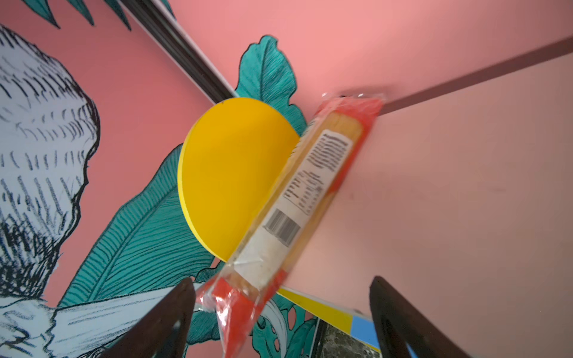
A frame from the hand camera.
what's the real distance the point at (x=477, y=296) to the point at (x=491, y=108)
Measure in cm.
About 13.9 centimeters.
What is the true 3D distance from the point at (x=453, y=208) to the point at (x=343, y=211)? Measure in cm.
About 8.3 centimeters.
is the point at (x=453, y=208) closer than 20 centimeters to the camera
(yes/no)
Yes.
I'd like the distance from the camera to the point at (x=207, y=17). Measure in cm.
About 33.7 centimeters.
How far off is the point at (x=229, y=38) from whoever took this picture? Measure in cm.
About 34.9 centimeters.
